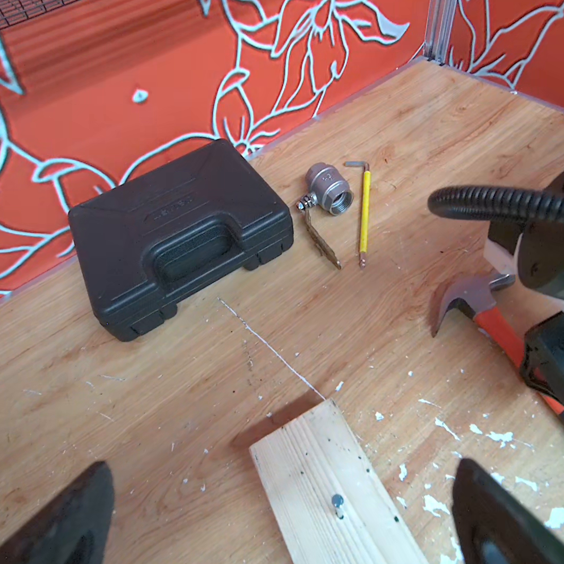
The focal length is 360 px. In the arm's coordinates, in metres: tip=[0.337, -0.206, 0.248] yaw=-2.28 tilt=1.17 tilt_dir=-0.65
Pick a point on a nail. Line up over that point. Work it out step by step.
Nail: at (338, 502)
Where the gripper would land: (322, 549)
Error right in the picture ~ 0.013 m
Error up in the picture ~ 0.022 m
Picture right, in the arm's axes = (cos(yaw), sin(yaw)) = (cos(-2.28), sin(-2.28)) = (-0.651, -0.759)
Picture up, in the arm's axes = (-sin(yaw), cos(yaw)) = (0.759, -0.651)
Move = error right * picture right + error up * picture up = 0.013 * (-0.651, -0.759) + 0.022 * (0.759, -0.651) = (0.008, -0.024) m
Target = tip + move = (0.337, -0.206) + (0.008, -0.024) = (0.345, -0.230) m
Distance to move = sqrt(0.008**2 + (-0.024)**2) = 0.025 m
Lined up before the move (within 0.02 m)? 0.025 >= 0.02, so no
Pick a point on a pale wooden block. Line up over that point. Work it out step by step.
Pale wooden block: at (317, 465)
Where the gripper would land: (322, 549)
Error right in the picture ~ 0.000 m
Error up in the picture ~ 0.049 m
Picture right, in the arm's axes = (cos(yaw), sin(yaw)) = (cos(-2.28), sin(-2.28)) = (-0.651, -0.759)
Picture up, in the arm's axes = (-sin(yaw), cos(yaw)) = (0.759, -0.651)
Move = error right * picture right + error up * picture up = 0.000 * (-0.651, -0.759) + 0.049 * (0.759, -0.651) = (0.037, -0.032) m
Target = tip + move = (0.337, -0.206) + (0.037, -0.032) = (0.374, -0.238) m
Distance to move = sqrt(0.037**2 + (-0.032)**2) = 0.049 m
Lined up before the move (within 0.02 m)? 0.049 >= 0.02, so no
